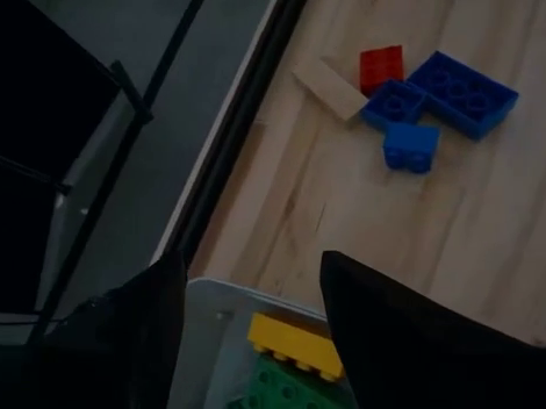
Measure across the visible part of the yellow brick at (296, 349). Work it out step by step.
Actual span ≈ 2.2 cm
Edges: (291, 361), (305, 329)
Apparent span = √((305 − 291)² + (361 − 329)²) = 35 px
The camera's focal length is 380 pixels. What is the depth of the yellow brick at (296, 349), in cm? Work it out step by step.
Depth = focal length × actual span ÷ apparent span = 380 × 2.2 ÷ 35 = 23.9 cm
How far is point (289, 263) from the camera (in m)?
0.296
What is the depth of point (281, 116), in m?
0.341
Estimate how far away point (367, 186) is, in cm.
28.8
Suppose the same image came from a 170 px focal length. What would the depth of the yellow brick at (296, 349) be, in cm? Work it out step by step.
Depth = focal length × actual span ÷ apparent span = 170 × 2.2 ÷ 35 = 10.7 cm
